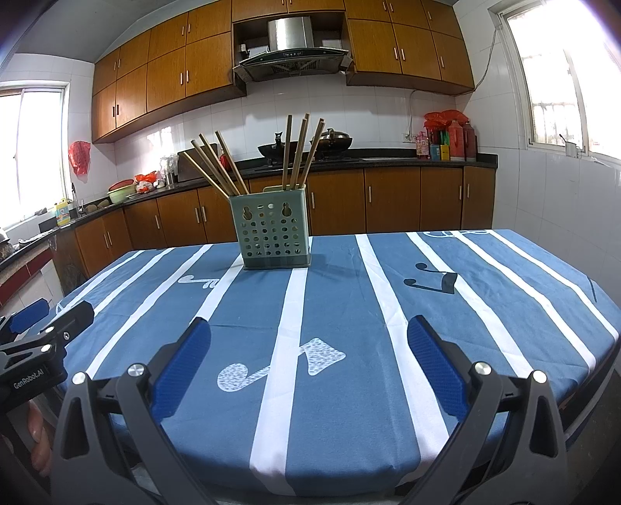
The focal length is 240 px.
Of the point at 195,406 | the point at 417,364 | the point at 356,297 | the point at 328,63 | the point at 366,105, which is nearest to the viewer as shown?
the point at 195,406

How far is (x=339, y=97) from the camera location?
1.752 metres

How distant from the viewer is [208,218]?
156.5cm

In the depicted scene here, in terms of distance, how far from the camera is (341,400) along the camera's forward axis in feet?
0.596

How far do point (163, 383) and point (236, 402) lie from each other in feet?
0.497

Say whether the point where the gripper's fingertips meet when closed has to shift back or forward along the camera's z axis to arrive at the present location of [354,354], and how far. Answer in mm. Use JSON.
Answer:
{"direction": "forward", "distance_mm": 104}

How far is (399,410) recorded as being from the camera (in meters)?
0.162

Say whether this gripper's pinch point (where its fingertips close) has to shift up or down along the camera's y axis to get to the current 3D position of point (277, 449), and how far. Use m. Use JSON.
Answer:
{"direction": "down", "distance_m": 0.117}

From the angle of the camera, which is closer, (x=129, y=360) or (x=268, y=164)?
(x=129, y=360)

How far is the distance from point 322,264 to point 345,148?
1.462 meters

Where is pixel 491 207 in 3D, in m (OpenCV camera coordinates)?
(1.519, -0.384, 1.542)

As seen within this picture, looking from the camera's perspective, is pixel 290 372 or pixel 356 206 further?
pixel 356 206

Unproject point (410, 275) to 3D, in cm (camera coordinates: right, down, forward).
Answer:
(16.9, 3.7, 37.2)

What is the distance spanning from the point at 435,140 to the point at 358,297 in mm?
2081

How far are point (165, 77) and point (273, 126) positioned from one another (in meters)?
1.103

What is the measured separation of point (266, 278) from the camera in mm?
408

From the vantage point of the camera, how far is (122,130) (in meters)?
1.537

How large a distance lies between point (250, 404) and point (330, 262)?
0.305 meters

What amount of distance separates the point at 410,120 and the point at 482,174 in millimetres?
828

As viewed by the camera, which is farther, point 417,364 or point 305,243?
point 305,243

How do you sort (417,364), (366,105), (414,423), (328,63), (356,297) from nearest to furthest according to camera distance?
(414,423)
(417,364)
(356,297)
(328,63)
(366,105)

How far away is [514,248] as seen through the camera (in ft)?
1.384

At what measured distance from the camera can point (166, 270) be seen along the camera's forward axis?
18.59 inches

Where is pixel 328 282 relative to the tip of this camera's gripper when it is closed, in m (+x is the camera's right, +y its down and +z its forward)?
(0.029, 0.011, 0.248)

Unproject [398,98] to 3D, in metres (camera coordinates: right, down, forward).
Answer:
(0.809, -1.417, 1.735)

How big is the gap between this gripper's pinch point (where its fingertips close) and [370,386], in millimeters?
121

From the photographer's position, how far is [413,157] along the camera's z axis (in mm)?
1943
